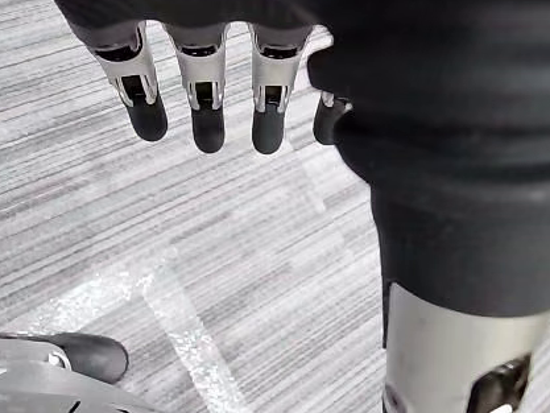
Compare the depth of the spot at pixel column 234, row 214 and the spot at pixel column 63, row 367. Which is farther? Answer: The spot at pixel column 234, row 214.
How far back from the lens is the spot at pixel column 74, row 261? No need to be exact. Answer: 49 cm.
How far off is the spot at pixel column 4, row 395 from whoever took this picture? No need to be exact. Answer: 16 cm.
